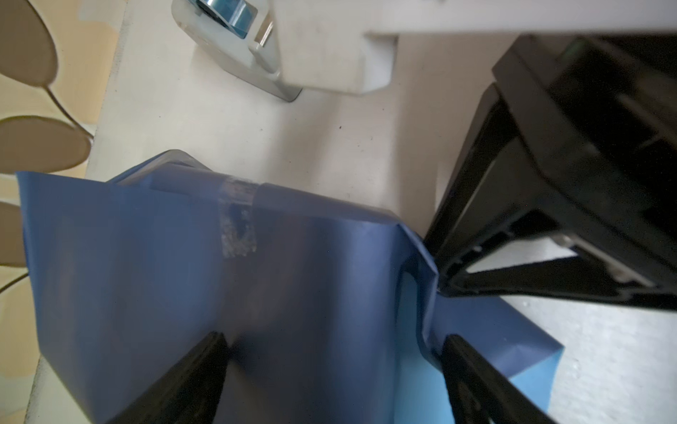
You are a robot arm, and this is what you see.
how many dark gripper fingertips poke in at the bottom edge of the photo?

two fingertips

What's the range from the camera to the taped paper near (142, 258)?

114 mm.

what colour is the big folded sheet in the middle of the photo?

The big folded sheet is blue.

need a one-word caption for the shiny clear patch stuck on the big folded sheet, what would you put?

Tape

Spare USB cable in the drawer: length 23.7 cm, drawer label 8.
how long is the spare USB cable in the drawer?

The spare USB cable is 23.7 cm long.

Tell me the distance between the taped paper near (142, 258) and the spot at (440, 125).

Straight line: 174 mm.

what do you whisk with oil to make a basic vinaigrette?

vinegar

